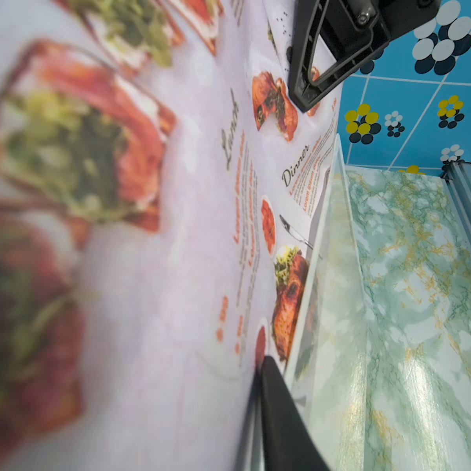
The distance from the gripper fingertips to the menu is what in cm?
8.2 cm away.
